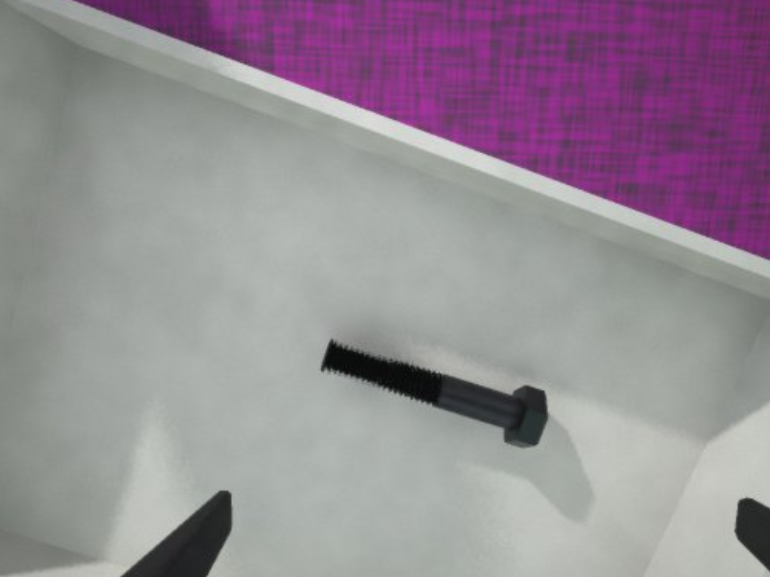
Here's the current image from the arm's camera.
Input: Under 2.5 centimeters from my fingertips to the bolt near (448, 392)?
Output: No.
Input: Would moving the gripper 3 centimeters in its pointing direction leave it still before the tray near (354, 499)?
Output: Yes.
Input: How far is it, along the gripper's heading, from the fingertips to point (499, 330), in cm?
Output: Roughly 7.0 centimeters.
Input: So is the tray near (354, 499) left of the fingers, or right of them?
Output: The answer is left.
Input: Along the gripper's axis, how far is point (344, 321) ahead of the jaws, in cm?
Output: 7.0 centimeters or so.
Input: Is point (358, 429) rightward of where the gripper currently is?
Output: No.
